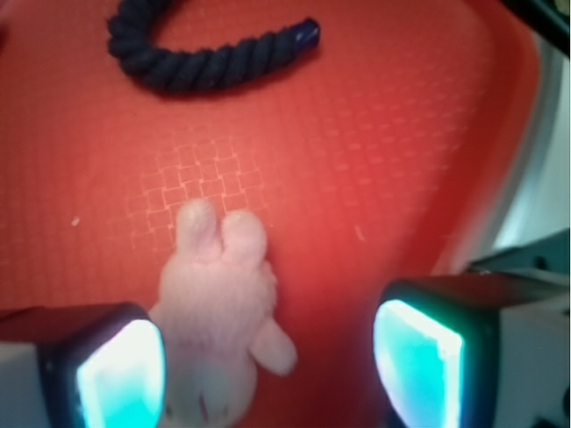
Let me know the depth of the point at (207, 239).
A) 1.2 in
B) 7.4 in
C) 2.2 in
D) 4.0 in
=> D) 4.0 in
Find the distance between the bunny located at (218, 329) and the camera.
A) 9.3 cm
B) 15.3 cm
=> A) 9.3 cm
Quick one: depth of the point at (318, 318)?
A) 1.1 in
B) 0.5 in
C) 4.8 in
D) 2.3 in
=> C) 4.8 in
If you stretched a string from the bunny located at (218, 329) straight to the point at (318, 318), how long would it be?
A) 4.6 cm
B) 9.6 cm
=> A) 4.6 cm
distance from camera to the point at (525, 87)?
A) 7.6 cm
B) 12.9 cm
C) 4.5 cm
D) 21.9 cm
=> B) 12.9 cm
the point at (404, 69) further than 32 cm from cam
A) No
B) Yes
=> A) No
